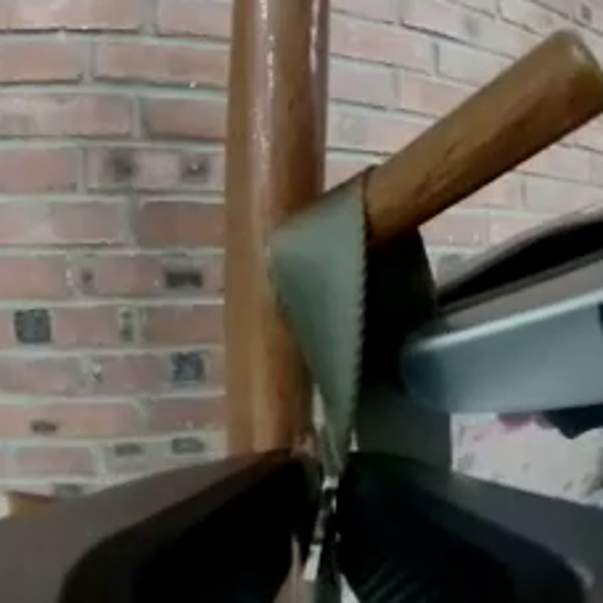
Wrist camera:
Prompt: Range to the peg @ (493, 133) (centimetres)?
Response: 7.0 cm.

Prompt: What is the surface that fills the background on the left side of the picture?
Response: A brick wall

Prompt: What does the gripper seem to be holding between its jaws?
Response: The tip of a grey-green piece of fabric

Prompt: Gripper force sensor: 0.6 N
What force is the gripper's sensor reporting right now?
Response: 0.6 N

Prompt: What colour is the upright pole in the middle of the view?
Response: Brown

